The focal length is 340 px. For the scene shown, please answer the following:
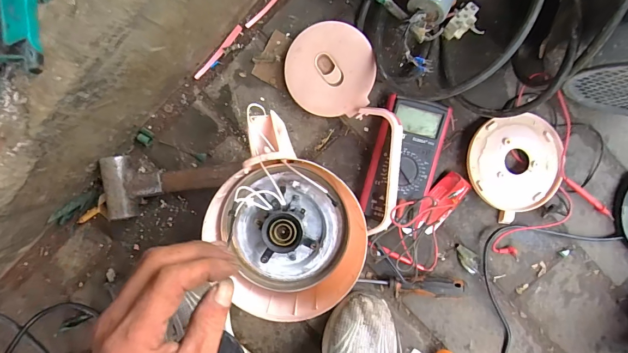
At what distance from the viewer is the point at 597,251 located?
20.39 inches

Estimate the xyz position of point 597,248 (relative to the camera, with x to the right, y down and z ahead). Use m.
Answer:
(0.429, 0.108, 0.516)

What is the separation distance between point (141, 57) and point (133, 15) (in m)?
0.065

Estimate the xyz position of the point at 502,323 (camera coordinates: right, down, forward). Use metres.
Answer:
(0.287, 0.225, 0.520)

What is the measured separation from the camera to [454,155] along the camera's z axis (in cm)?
50.9

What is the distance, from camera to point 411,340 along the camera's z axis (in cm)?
53.0

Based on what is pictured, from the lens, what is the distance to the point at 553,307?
523 mm

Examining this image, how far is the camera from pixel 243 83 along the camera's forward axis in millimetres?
510

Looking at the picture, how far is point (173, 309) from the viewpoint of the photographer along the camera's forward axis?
0.690 ft

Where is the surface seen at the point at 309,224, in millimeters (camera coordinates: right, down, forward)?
(-4, 47, 334)

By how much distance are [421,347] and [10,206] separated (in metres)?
0.596

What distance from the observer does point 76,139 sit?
421 mm

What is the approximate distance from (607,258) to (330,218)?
483 mm

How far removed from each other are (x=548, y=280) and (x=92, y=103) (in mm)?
672

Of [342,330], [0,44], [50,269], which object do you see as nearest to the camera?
[0,44]

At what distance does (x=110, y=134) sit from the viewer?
0.470 metres

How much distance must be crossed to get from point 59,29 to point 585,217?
711 mm

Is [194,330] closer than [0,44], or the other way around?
[194,330]

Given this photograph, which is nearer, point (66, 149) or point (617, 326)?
point (66, 149)

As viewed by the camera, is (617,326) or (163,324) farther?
(617,326)

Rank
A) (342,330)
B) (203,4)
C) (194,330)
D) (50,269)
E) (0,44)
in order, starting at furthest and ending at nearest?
(50,269) > (342,330) > (203,4) > (0,44) > (194,330)

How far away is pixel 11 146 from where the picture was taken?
0.369 meters

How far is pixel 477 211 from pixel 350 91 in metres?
0.263
